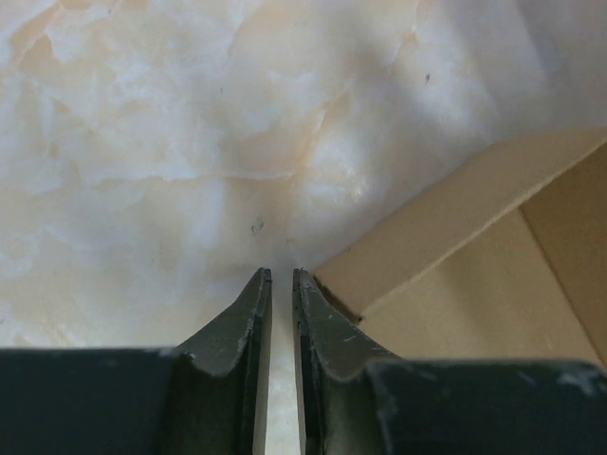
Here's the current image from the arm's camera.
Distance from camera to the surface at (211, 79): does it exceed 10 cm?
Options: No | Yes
Yes
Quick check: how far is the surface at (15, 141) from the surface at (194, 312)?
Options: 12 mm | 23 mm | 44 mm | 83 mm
83 mm
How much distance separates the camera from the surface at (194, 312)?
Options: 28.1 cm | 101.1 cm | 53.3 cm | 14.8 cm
14.8 cm
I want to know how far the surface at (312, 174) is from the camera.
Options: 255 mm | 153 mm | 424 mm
153 mm
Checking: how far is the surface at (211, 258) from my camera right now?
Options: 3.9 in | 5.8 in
5.8 in
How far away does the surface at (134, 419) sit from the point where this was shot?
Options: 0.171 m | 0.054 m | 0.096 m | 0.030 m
0.030 m
